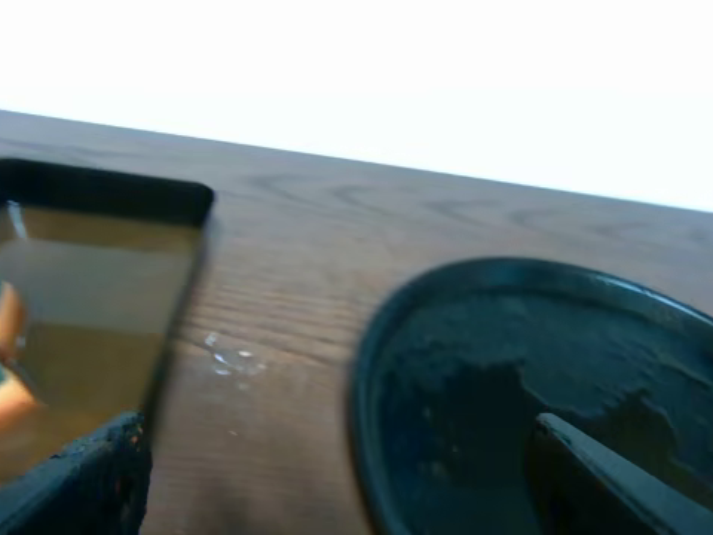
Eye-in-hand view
The tray at (510,339) lies roughly 29.4 cm from the fingertips.
